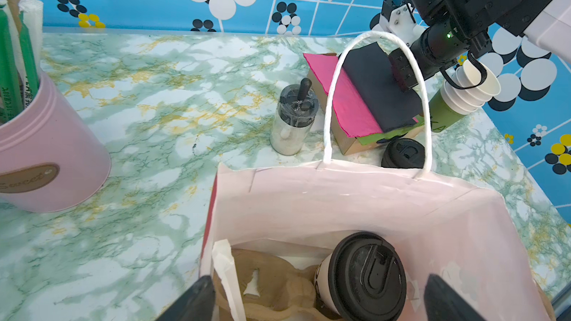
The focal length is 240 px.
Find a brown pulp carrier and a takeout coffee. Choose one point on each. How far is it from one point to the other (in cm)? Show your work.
Brown pulp carrier: at (268, 285), depth ≈ 32.2 cm
Takeout coffee: at (367, 281), depth ≈ 24.3 cm
Gap in the image plane ≈ 12.4 cm
Depth gap = 32.2 − 24.3 = 7.9 cm
Total distance = √(gap in the image plane² + depth gap²) = √(12.4² + 7.9²) = 14.7 cm
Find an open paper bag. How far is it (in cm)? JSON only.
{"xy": [331, 195], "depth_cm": 18.5}
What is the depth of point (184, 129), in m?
0.41
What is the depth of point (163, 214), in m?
0.34
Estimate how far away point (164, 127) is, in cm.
39.8
